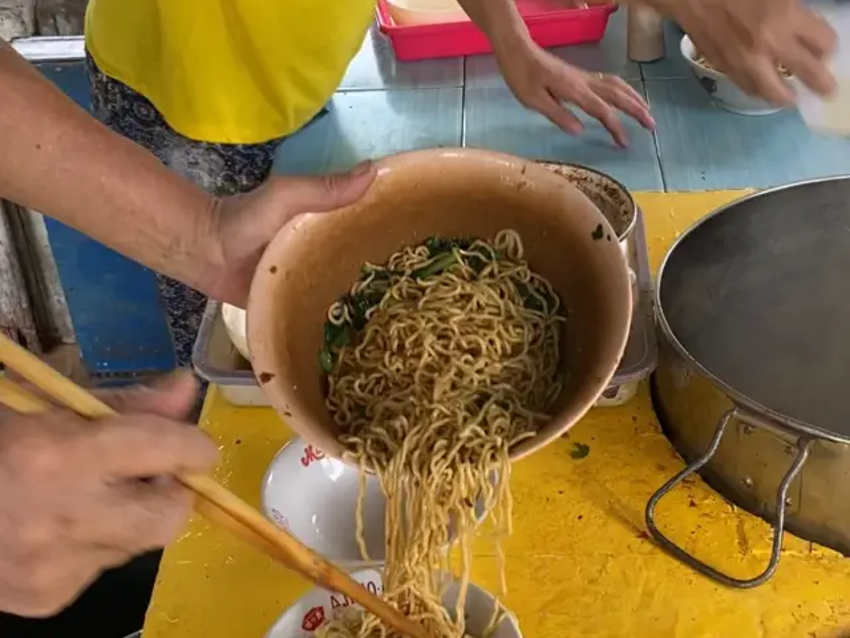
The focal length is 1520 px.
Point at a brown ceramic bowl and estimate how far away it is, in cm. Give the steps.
Pixel: (411, 221)
Edges: (249, 303), (618, 247)
Size in pixels = sqrt((618 - 249)**2 + (303 - 247)**2) = 373 px
Real size ~ 23.1 cm
Distance from the camera = focal length * real size / size in pixels = 1520 * 23.1 / 373 = 94.1 cm
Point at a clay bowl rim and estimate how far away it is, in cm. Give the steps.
Pixel: (415, 161)
Edges: (247, 326), (627, 267)
Size in pixels = sqrt((627 - 247)**2 + (326 - 267)**2) = 385 px
Real size ~ 22.7 cm
Distance from the camera = focal length * real size / size in pixels = 1520 * 22.7 / 385 = 89.6 cm
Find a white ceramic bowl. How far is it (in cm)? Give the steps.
Pixel: (327, 505)
Edges: (268, 468), (383, 542)
Size in pixels = sqrt((383 - 268)**2 + (542 - 468)**2) = 137 px
Real size ~ 8.9 cm
Distance from the camera = focal length * real size / size in pixels = 1520 * 8.9 / 137 = 98.7 cm
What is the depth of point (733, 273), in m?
1.092
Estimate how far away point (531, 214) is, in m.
0.948
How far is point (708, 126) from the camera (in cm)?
142.4
